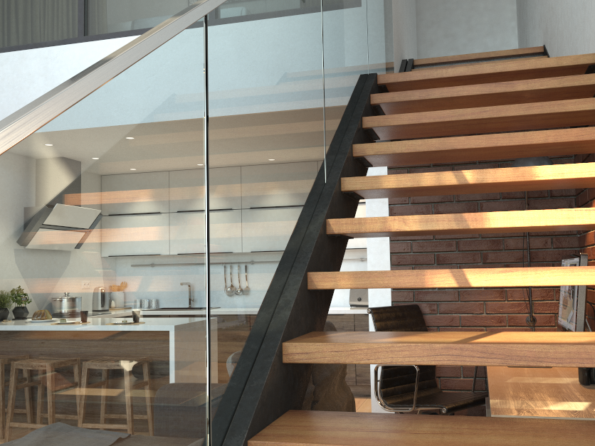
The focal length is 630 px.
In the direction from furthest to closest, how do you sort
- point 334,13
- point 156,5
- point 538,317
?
point 156,5 > point 538,317 > point 334,13

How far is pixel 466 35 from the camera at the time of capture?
832 centimetres

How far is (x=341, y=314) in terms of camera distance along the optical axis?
6209mm

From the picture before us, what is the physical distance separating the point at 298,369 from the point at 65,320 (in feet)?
3.15

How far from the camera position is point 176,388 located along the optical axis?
1119 mm

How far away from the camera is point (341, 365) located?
280 centimetres

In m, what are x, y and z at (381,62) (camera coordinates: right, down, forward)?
(0.51, -0.98, 3.86)

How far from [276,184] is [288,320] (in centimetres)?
37

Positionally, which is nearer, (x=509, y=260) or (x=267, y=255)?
(x=267, y=255)

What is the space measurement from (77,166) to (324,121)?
1540 millimetres

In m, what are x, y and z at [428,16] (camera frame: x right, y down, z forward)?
(1.77, -2.79, 8.48)

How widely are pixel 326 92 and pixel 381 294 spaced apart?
2221mm

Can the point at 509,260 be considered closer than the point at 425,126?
No

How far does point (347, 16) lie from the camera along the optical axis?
285 centimetres

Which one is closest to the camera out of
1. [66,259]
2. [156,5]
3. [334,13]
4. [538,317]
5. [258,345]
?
[66,259]

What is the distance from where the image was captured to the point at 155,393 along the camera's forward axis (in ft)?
3.43

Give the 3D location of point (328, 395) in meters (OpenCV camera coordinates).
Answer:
(0.13, 0.73, 2.65)

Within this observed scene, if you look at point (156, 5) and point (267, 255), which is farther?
point (156, 5)

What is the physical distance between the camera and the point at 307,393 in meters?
2.23

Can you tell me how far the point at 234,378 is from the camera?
1378mm

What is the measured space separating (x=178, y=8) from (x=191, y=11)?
4.00 m

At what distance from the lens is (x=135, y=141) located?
1019mm

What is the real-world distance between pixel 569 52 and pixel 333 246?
2.69 metres
